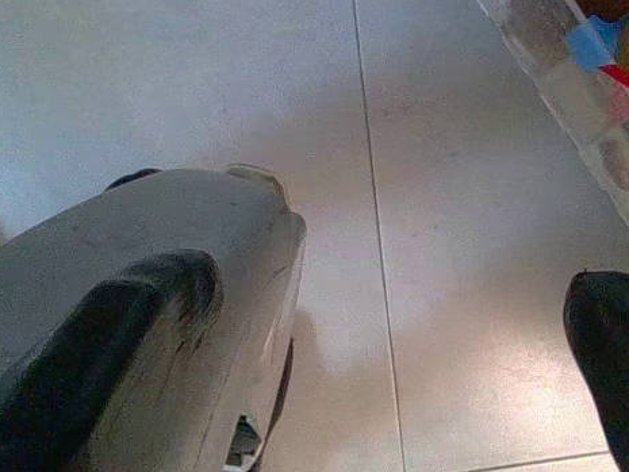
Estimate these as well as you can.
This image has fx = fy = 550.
[INFO] depth of the point at (96, 162) (inches): 22.1
[INFO] lens-to-point at (142, 65) distance (inches): 21.8
[INFO] the point at (497, 286) distance to camera (inches): 22.6
[INFO] dist the point at (468, 76) to the point at (150, 10) (inches): 12.8
